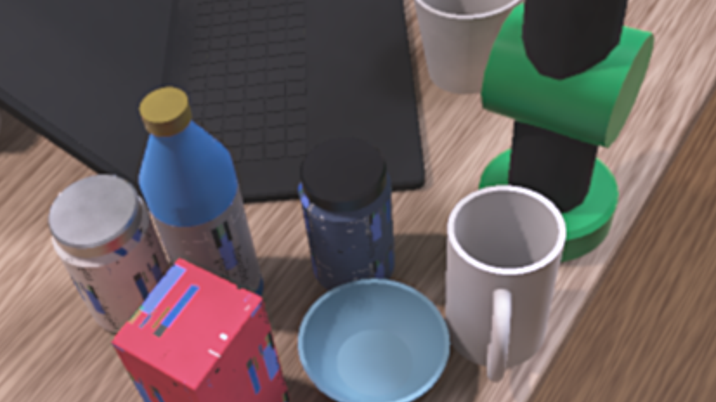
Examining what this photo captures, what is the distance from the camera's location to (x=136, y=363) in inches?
19.41

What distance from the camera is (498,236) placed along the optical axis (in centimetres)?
60.7

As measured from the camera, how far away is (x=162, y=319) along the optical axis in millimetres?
498

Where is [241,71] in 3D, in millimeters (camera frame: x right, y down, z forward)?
(-110, -123, 813)

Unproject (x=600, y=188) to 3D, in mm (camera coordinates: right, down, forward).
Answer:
(172, -9, 667)

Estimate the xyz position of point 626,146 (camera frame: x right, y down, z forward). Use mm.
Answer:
(209, -43, 738)

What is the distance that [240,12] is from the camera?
870 millimetres

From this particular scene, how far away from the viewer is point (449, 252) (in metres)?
0.557

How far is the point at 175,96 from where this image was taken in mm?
519

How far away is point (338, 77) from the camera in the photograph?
0.799 meters

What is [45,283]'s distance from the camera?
0.684 m

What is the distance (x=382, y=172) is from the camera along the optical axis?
0.582m
